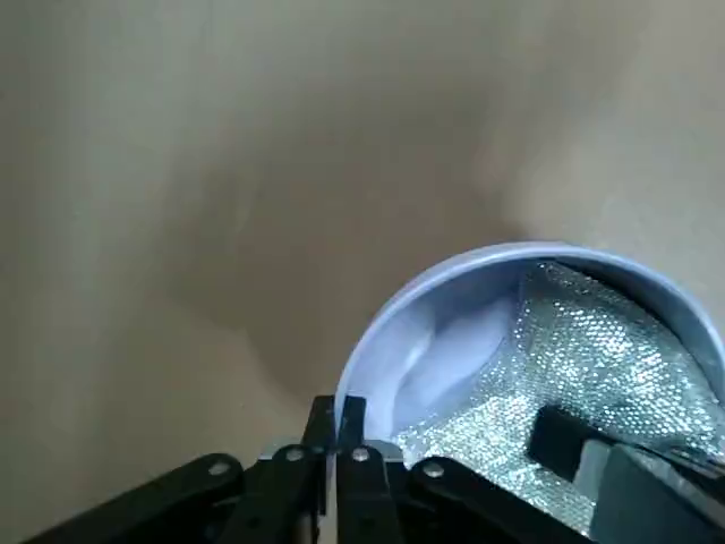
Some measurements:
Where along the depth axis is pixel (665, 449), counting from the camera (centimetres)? That's 14.8 cm.
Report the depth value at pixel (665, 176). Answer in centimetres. About 18.9 cm from the camera.
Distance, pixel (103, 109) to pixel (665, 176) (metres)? About 0.231 m, straight-line.
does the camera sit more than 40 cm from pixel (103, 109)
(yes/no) no
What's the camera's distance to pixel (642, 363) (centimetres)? Pixel (642, 363) sits about 14.9 cm away.
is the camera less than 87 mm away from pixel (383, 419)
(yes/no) no
